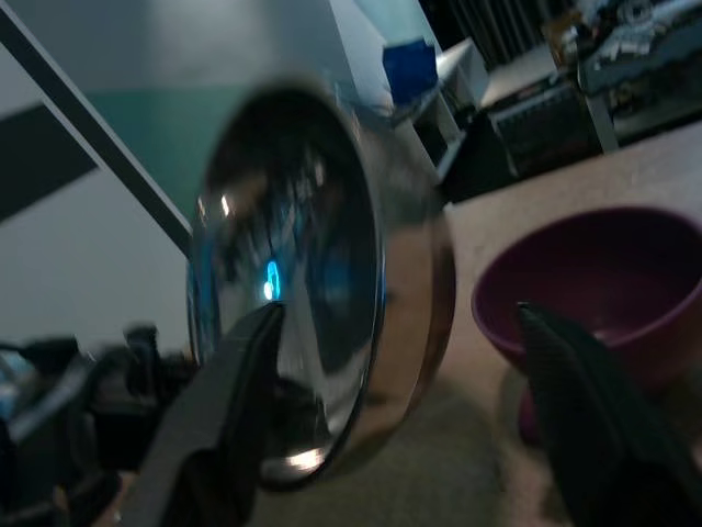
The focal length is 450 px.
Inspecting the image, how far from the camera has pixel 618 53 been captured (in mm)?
1189

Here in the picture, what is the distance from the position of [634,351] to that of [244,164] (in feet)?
0.711

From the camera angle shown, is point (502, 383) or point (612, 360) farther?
point (502, 383)

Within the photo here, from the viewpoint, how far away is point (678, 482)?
62 millimetres

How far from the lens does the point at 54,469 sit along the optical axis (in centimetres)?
21.3

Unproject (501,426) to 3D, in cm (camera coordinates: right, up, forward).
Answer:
(8.5, -9.3, 24.4)

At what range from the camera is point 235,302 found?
0.286m

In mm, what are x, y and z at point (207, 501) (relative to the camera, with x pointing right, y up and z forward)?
(-22, -38, 68)

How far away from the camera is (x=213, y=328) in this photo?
29.1cm

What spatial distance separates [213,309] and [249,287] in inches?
1.28

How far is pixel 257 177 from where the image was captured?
0.873ft

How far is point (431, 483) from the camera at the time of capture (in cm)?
23.9

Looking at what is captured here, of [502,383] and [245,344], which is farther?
[502,383]

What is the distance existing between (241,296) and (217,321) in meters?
0.025

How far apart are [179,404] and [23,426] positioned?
0.641ft

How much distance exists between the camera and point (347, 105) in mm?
162
